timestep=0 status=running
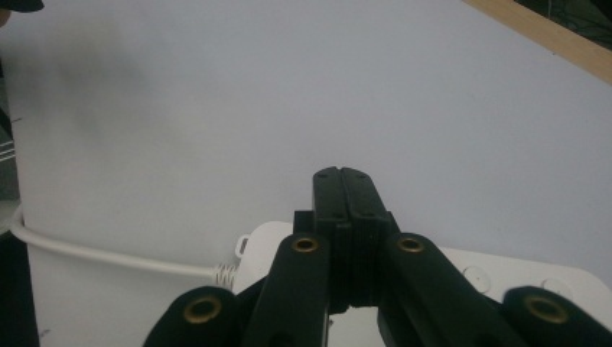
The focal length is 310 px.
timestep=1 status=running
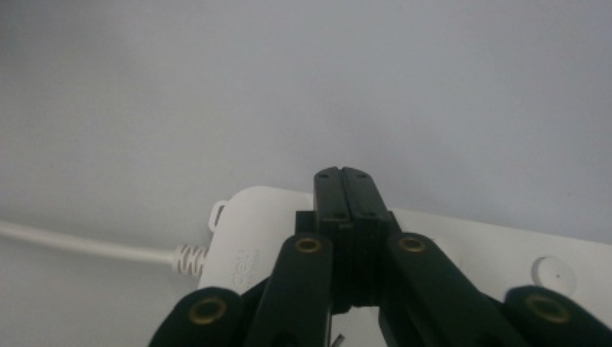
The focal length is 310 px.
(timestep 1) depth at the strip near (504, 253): 122 millimeters
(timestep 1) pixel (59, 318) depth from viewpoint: 137 millimeters
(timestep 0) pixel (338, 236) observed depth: 72 millimeters
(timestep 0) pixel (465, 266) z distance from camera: 176 millimeters
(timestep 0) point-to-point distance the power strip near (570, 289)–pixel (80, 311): 280 millimeters
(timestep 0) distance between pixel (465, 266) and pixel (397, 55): 242 millimeters
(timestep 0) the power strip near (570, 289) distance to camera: 169 millimeters
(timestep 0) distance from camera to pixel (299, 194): 236 millimeters
